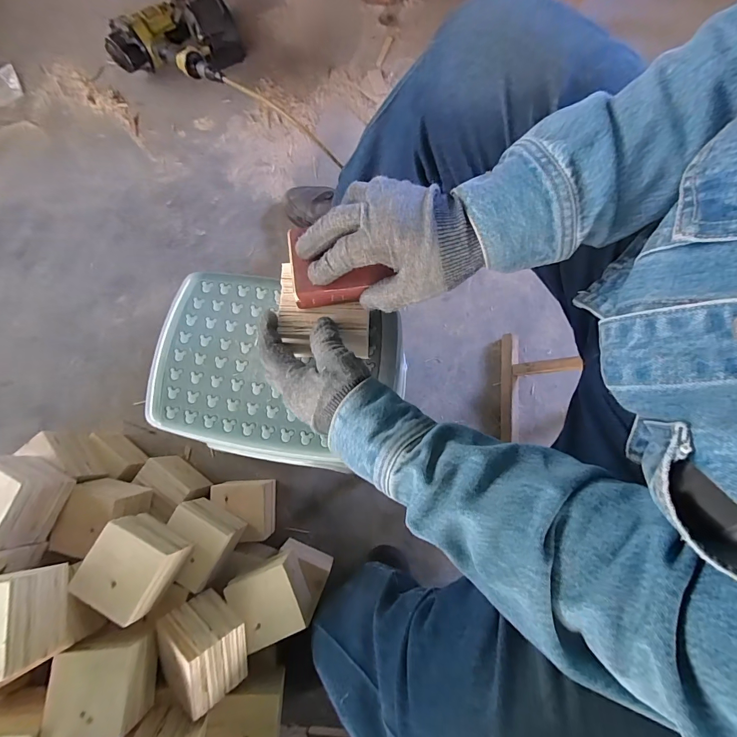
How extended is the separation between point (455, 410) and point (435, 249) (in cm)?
50.1

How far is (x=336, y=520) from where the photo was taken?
2.392 ft

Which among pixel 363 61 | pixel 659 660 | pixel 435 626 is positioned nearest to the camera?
pixel 659 660

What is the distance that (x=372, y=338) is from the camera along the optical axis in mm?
471

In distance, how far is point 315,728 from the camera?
67.0cm

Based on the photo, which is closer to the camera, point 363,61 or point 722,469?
point 722,469

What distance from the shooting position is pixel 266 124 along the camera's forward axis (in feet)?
2.897

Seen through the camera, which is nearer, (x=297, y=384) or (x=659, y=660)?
(x=659, y=660)

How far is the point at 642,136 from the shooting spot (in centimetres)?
26.4

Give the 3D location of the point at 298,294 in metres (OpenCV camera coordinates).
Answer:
(-0.066, -0.069, 0.349)

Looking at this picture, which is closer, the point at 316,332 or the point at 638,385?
the point at 638,385

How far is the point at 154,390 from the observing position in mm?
462

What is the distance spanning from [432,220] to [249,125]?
2.712 feet

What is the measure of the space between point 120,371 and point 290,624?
0.594m

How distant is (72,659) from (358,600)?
0.366 meters

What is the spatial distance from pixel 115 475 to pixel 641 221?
817mm

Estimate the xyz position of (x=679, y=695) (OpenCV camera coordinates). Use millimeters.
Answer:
(147, 154, 176)

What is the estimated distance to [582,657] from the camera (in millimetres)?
227

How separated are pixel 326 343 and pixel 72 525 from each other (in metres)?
0.542

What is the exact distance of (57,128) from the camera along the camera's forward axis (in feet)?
2.942

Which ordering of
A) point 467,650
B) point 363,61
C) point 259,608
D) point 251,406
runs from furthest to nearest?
point 363,61 > point 259,608 > point 251,406 > point 467,650

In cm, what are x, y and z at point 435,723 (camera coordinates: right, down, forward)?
(4.3, 23.0, 24.2)

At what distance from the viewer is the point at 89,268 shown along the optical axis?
0.819 metres
